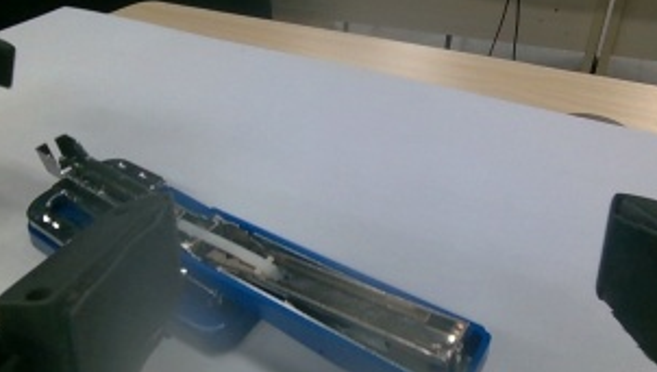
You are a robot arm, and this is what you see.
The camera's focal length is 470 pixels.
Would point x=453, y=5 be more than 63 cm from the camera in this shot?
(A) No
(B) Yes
B

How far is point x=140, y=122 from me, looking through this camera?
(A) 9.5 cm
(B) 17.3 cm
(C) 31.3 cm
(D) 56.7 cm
C

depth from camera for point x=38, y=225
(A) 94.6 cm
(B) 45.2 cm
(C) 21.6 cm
C

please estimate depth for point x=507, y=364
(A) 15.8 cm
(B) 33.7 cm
A

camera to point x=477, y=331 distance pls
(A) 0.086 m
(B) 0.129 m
B

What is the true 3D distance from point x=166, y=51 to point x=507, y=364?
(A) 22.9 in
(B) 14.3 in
B

